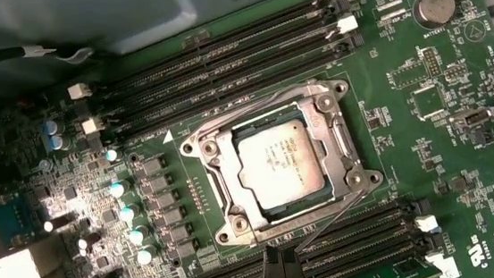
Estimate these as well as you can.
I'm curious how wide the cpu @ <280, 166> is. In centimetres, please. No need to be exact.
I'd put it at 4 centimetres.
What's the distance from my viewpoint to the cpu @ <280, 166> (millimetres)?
It's 200 millimetres away.
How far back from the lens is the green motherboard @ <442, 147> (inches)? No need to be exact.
About 8 inches from the camera.
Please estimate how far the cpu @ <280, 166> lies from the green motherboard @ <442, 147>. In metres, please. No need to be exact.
0.10 metres
